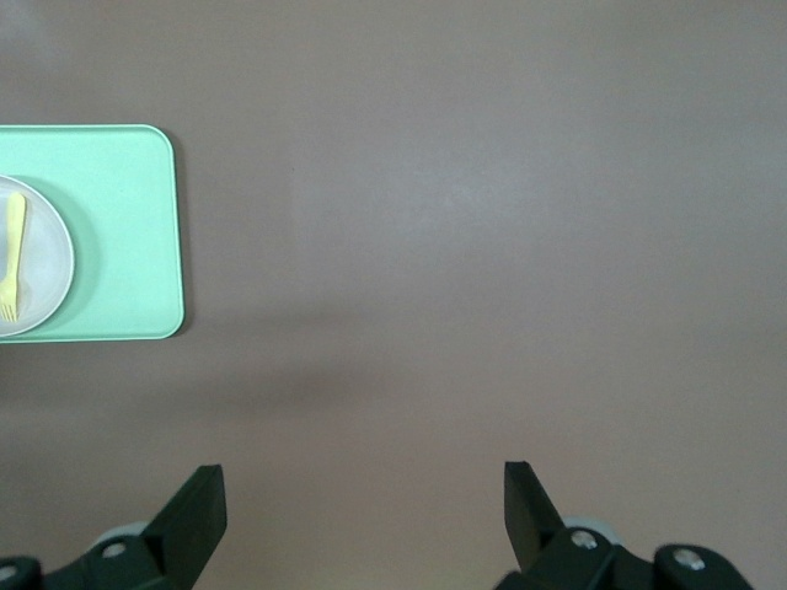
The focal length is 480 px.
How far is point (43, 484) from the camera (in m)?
0.627
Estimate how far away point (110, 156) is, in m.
0.583
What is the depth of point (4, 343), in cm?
60.4
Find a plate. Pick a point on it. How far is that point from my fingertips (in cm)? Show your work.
Where the fingertips would meet: at (365, 470), depth ≈ 16.4 cm
Plate: at (44, 266), depth ≈ 59.3 cm
Forward = object depth − fingertip depth = 59.3 − 16.4 = 42.9 cm
Right of the fingertips ≈ -43.2 cm
Down from the fingertips ≈ -9.9 cm
Total distance = √(forward² + right² + down²) = √(42.9² + (-43.2)² + (-9.9)²) = 61.7 cm
